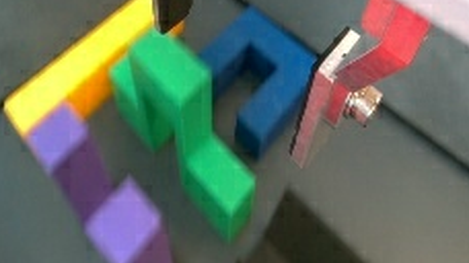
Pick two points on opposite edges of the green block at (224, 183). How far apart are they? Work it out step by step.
Real span ~ 5.1 cm
Edges: (200, 208), (244, 165)
Apparent span = sqrt((244 - 200)**2 + (208 - 165)**2) = 62 px
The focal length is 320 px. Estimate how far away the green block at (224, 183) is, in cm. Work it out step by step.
Depth = focal length * real span / apparent span = 320 * 5.1 / 62 = 26.3 cm
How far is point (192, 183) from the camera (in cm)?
27.6
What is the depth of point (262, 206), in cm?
29.4
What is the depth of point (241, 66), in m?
0.36
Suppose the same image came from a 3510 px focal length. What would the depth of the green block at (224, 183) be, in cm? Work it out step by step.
Depth = focal length * real span / apparent span = 3510 * 5.1 / 62 = 288.7 cm
